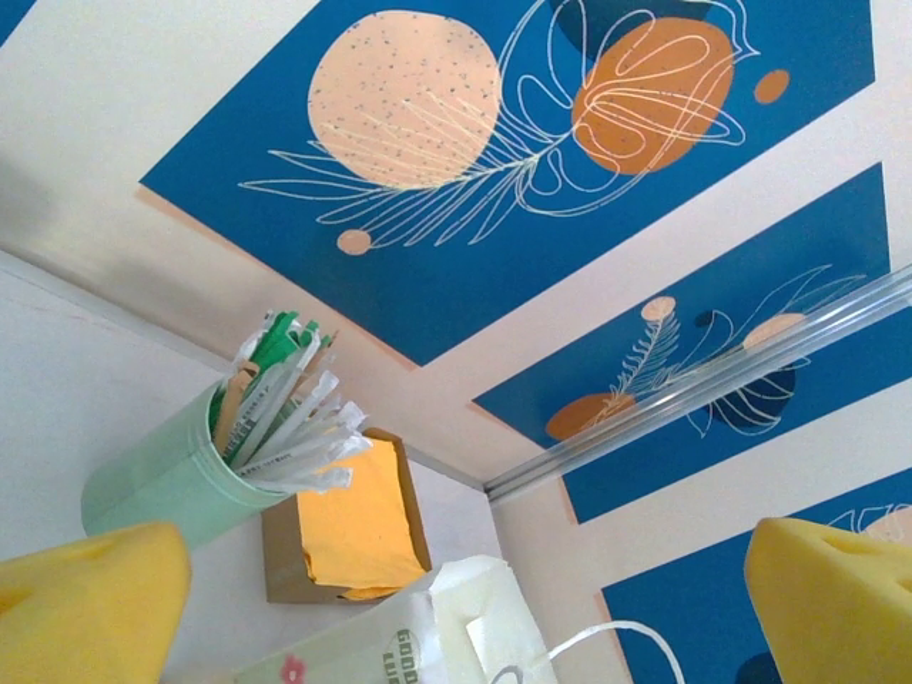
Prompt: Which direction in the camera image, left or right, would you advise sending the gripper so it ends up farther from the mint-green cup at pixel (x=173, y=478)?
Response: right

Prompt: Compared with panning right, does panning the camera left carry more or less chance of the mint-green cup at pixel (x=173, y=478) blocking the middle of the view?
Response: more

